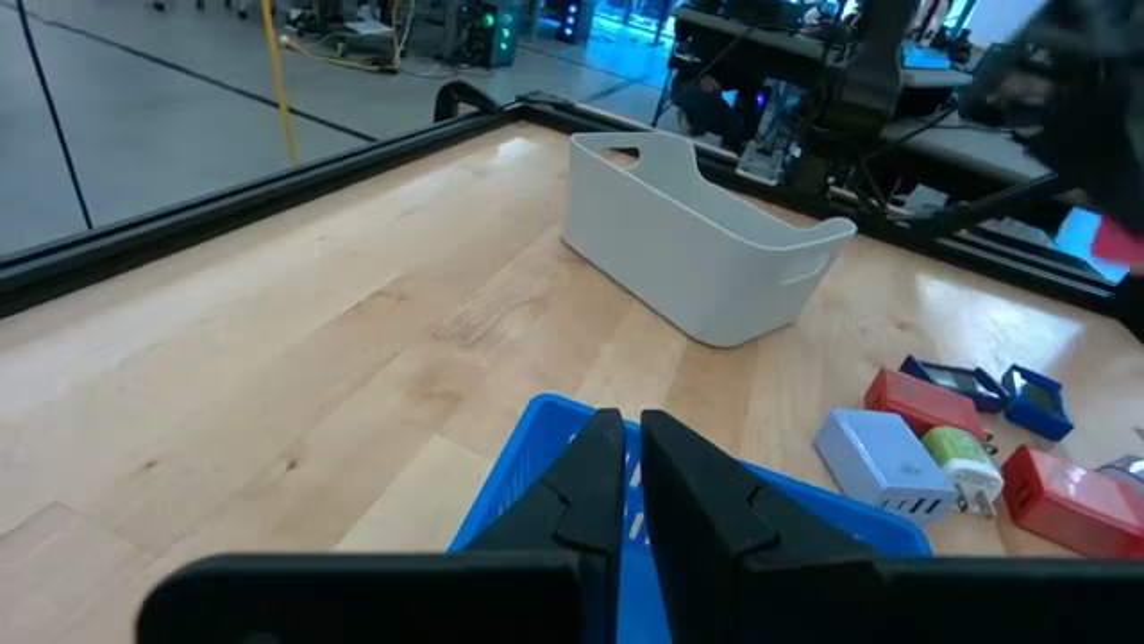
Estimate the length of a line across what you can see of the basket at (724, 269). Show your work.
Real size: about 20.5 cm
Edge pixels: (571, 179), (808, 297)
Apparent size = sqrt((808 - 571)^2 + (297 - 179)^2) = 265 px
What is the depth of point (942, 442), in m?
0.321
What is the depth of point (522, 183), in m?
0.580
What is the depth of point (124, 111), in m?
2.628
